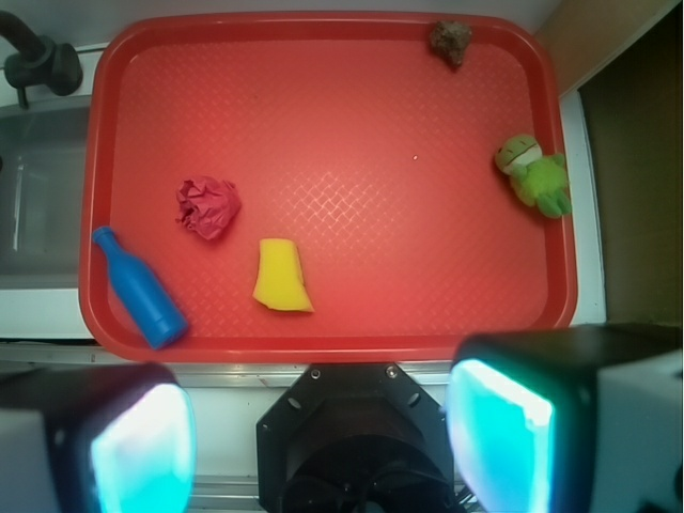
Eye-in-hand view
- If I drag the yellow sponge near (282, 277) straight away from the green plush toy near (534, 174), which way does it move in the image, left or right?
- Left.
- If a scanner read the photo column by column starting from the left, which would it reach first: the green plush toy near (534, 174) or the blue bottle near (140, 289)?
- The blue bottle.
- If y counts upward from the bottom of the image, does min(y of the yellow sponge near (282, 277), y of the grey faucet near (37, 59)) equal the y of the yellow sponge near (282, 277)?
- Yes.
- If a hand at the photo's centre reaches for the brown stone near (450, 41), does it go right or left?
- Right.
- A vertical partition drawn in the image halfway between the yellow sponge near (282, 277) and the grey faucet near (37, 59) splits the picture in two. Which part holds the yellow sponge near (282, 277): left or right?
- Right.
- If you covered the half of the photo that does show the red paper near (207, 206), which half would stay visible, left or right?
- Right.
